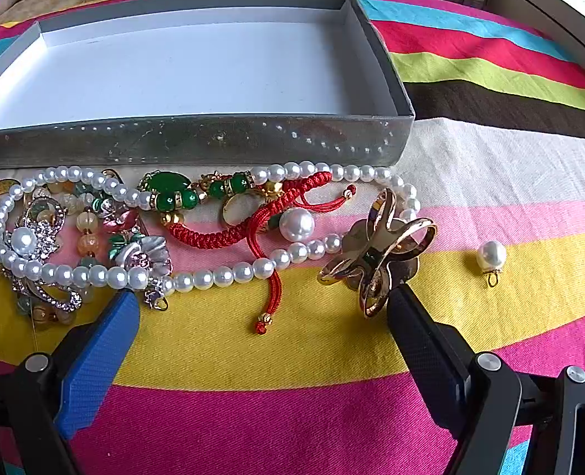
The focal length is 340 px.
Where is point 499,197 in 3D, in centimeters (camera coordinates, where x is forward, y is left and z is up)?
(15.4, -10.9, 1.8)

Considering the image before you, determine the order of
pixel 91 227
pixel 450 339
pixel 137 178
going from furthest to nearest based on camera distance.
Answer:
pixel 137 178 → pixel 91 227 → pixel 450 339

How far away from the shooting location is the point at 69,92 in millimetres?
182

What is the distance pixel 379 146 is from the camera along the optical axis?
0.479 feet

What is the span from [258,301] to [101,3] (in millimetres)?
408

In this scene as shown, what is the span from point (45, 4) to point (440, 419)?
1024 millimetres

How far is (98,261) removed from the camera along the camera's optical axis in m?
0.119

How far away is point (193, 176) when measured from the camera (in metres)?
0.149

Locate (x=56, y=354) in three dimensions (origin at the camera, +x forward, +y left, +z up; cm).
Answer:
(7.0, 6.1, -3.3)

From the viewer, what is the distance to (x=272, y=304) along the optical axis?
119 mm

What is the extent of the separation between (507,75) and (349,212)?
0.739 ft

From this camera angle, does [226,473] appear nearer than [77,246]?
Yes

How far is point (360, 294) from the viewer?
0.115 m

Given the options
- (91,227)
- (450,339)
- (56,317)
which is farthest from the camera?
(91,227)

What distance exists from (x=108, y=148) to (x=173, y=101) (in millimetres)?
54

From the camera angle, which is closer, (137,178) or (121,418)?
(121,418)

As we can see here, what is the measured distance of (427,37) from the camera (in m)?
0.250

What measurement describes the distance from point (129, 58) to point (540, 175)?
0.954 ft

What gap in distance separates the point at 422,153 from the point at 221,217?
10.7cm

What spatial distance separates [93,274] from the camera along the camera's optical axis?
103mm

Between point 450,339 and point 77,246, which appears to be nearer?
point 450,339

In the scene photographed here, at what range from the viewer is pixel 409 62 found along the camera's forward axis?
8.60 inches

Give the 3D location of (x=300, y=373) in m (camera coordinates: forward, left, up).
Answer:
(0.109, -0.003, -0.046)
